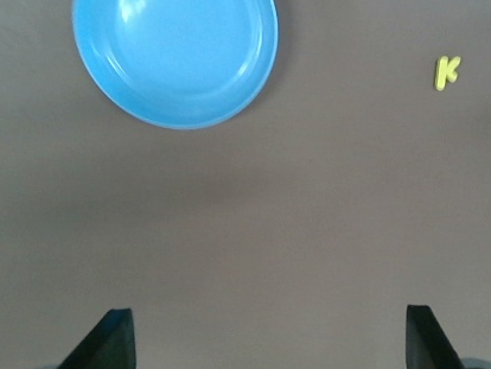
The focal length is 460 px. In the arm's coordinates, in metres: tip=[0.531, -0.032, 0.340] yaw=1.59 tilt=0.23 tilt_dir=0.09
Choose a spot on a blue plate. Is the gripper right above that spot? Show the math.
Blue plate: pixel (174, 12)
Where the gripper would land: (285, 97)
Offset right in the image ≈ -0.108 m
Offset up in the image ≈ 0.092 m
Image right, in the arm's axes = (cos(yaw), sin(yaw)) = (cos(1.59), sin(1.59)) = (-0.019, 1.000)
Image up, in the arm's axes = (-sin(yaw), cos(yaw)) = (-1.000, -0.019)
Move = offset right * image right + offset up * image up = -0.108 * (-0.019, 1.000) + 0.092 * (-1.000, -0.019) = (-0.090, -0.110) m
Target = tip + move = (0.531, -0.032) + (-0.090, -0.110) = (0.441, -0.142) m
Distance to move = sqrt((-0.090)^2 + (-0.110)^2) = 0.142 m
Lined up (within 0.02 m)? 0.142 >= 0.02, so no
